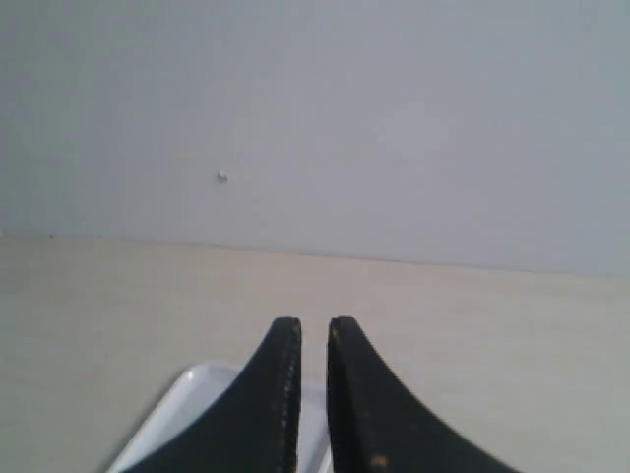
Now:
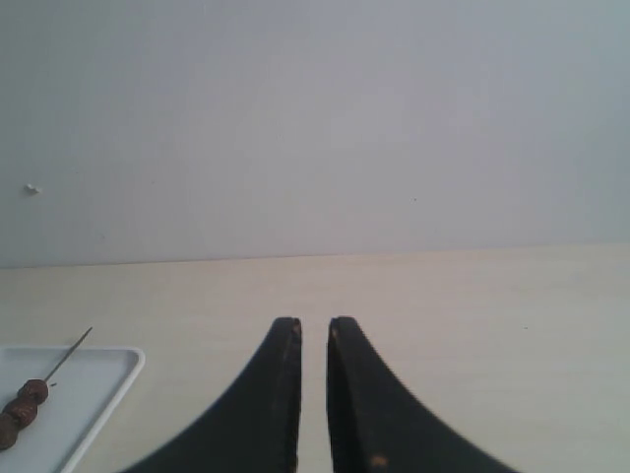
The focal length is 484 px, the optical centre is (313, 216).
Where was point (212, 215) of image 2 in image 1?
[404, 218]
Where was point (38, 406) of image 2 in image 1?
hidden
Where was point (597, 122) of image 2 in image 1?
out of view
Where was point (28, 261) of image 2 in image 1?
[220, 243]
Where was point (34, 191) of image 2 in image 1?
[225, 179]
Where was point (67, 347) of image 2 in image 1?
hidden
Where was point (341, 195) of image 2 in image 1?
[571, 210]
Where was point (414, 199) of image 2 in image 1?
out of view
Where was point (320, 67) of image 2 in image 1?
[570, 56]
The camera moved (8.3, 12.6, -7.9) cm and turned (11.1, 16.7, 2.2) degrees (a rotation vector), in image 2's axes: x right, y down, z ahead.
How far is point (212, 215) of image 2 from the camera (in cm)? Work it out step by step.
In image 1: (404, 218)
Lens distortion: small
With the camera's turn undone = (404, 218) rotated by (-11.1, -16.7, -2.2) degrees = (263, 312)
Shift in y = 312 - 215 = 97 px
Pixels from centre = 312 - 216 = 96 px
Depth = (focal length * move down - pixels from centre * move ahead) / shift = (484 * 12.6 - 96 * (-7.9)) / 97 = (6098.4 - (-758.4)) / 97 = 6856.8 / 97 = 70.7 cm
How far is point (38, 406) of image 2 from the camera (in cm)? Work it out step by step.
In image 1: hidden, so can't triangulate
Depth ~ 44.7 cm
